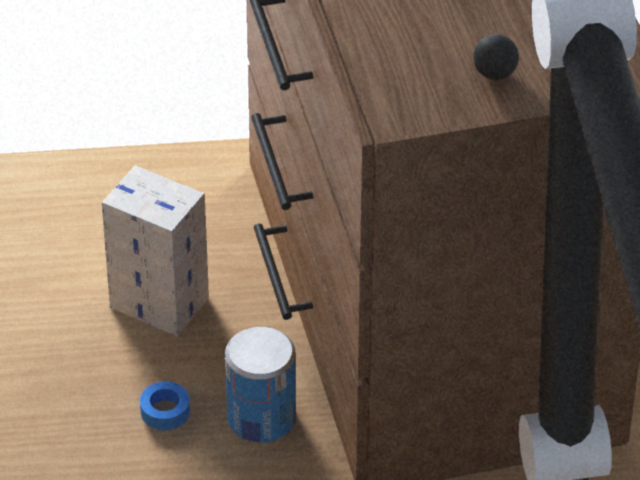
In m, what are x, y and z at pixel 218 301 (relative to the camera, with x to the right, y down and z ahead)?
(-0.114, 0.069, 2.996)

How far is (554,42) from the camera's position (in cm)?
228.5

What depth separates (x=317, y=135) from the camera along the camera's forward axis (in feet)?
8.759

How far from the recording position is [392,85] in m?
2.501

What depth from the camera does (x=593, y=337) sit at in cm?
251.2

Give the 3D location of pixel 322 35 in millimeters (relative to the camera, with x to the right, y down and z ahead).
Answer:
(2, -196, 2563)

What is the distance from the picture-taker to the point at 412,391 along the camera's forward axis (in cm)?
270.2

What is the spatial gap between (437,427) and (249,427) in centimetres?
21.1

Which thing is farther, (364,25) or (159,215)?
(159,215)

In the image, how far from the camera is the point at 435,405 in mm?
2726

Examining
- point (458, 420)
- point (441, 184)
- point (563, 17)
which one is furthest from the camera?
point (458, 420)

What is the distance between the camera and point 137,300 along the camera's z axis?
2953mm

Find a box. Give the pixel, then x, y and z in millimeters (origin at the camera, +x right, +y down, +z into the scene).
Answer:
[156, 250], at (-176, 11, 2876)

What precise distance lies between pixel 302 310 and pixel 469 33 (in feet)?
1.662

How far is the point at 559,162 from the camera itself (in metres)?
2.386

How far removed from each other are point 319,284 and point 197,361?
7.95 inches

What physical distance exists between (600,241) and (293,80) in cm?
37.5

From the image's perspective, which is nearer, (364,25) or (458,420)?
(364,25)
